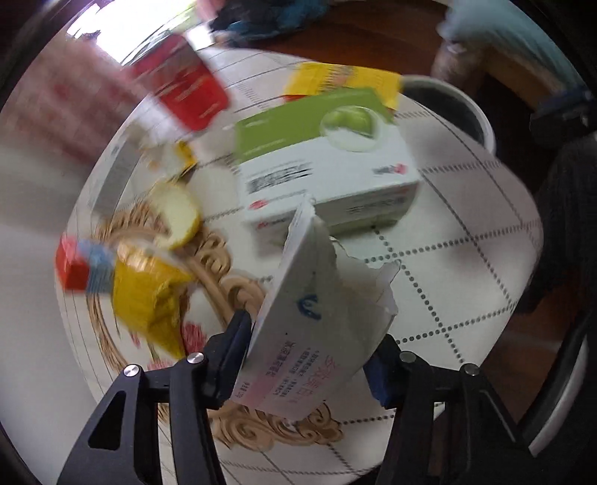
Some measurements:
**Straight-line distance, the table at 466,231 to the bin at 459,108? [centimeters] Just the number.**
43.8

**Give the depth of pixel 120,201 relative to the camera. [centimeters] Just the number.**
18.8

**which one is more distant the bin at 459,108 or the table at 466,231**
bin

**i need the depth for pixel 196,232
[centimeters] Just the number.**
15.4

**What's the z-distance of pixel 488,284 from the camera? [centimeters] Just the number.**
10.2

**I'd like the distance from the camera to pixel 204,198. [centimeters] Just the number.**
15.7

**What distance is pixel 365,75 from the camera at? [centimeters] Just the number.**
14.3

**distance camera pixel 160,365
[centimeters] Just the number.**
14.4

